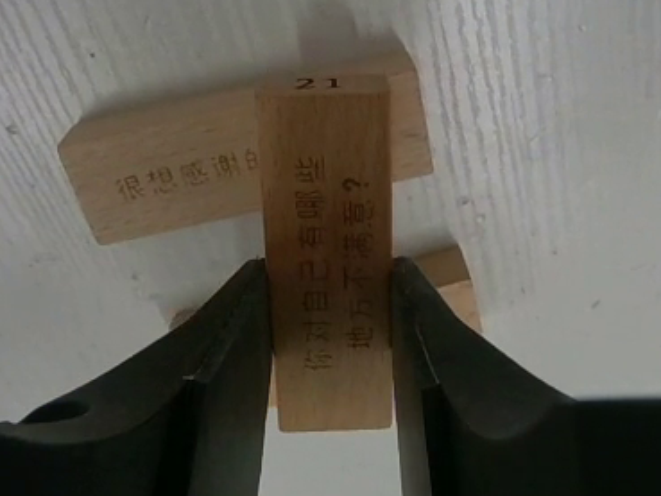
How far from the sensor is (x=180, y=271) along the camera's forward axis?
0.176 m

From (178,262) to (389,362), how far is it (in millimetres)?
60

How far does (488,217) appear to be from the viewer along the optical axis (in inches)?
6.72

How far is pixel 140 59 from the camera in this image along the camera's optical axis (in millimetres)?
147

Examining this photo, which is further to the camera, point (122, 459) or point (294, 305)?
point (294, 305)

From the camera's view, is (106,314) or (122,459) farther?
(106,314)

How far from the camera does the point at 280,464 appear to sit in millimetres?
214

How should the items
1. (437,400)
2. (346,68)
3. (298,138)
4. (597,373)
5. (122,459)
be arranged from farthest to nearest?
(597,373) > (346,68) > (298,138) > (437,400) > (122,459)

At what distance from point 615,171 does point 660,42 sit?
32 mm

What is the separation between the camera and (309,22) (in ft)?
0.473

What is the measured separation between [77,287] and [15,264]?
0.015 meters

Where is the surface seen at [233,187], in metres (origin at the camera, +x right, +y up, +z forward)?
(-0.020, 0.013, 0.148)

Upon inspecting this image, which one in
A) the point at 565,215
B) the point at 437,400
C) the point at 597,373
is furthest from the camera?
the point at 597,373

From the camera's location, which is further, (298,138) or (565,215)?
(565,215)

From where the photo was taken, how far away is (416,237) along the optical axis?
17.3cm

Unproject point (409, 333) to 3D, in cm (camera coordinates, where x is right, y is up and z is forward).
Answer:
(1.1, -1.2, 10.4)

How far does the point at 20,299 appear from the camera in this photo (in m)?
0.179

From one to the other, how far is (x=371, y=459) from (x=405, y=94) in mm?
120

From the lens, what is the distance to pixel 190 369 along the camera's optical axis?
90 mm

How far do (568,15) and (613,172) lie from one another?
4.1cm

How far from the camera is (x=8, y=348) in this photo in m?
0.187

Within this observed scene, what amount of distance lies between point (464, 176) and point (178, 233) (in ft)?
0.227

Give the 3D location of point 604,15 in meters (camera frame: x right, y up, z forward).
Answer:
(0.059, 0.050, 0.145)
